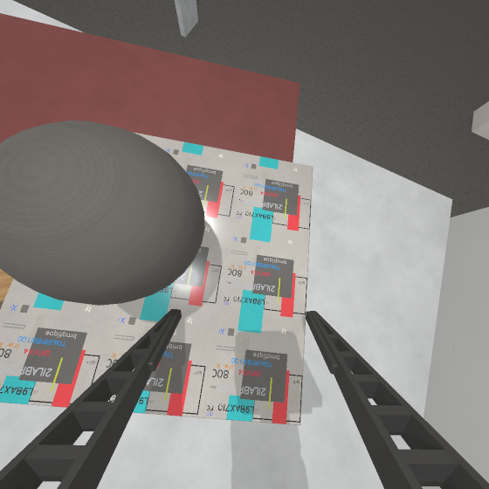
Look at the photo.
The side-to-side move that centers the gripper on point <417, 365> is 8 in right.
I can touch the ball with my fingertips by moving 1 in left, 2 in up and 1 in back.
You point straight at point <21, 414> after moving 8 in left and 5 in down.
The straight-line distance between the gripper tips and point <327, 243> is 7 in.
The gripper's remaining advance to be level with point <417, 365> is 3 in.
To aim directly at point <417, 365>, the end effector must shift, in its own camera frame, down.
